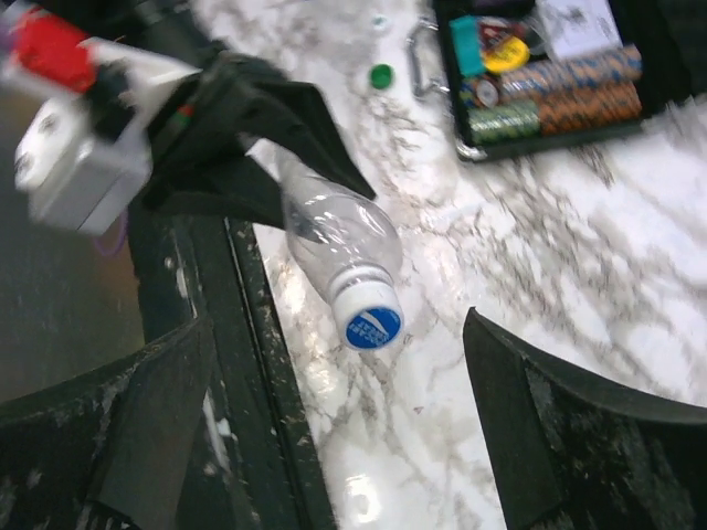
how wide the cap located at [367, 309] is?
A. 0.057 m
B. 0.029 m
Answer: B
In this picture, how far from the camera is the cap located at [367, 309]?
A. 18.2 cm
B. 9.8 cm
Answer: A
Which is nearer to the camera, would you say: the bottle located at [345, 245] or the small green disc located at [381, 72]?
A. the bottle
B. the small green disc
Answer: A
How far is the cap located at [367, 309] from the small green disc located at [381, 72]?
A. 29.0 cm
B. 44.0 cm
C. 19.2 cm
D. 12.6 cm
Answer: B
